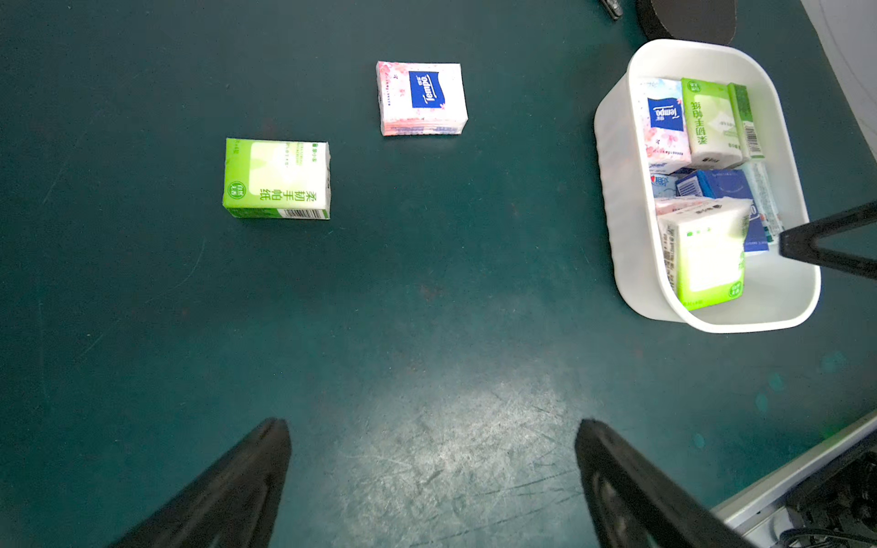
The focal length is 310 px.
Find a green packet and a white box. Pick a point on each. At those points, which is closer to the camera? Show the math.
Green packet: pixel (275, 172), depth ≈ 22.9 cm
White box: pixel (778, 299), depth ≈ 28.7 cm
Comparison: 22.9 < 28.7
Answer: green packet
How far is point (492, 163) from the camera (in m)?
0.29
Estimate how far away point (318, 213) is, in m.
0.24
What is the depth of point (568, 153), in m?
0.31
